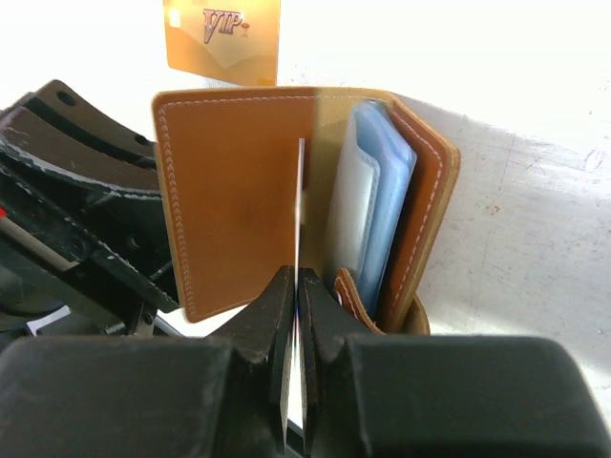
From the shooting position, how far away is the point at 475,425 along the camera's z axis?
0.029m

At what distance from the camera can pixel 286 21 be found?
15.9cm

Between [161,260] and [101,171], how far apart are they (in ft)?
0.151

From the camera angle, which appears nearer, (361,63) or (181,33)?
(361,63)

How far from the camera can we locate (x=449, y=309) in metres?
0.156

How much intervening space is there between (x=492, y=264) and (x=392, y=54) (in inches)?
3.35

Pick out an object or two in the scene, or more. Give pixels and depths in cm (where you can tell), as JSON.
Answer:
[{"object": "blue pockets", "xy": [382, 200], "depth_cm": 10.9}, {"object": "credit card", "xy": [299, 210]}]

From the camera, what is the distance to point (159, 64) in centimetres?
22.4

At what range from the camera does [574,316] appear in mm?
126

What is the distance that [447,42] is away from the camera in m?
0.123

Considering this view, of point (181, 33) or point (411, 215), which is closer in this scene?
point (411, 215)

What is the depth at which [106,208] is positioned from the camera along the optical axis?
0.147 meters

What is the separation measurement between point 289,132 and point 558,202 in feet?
0.299

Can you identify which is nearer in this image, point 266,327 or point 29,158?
point 266,327

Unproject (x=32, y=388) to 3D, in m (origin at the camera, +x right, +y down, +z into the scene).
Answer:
(-0.022, 0.013, 0.030)

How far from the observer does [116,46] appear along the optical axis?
24.7cm

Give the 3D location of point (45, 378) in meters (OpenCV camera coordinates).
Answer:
(-0.021, 0.013, 0.031)
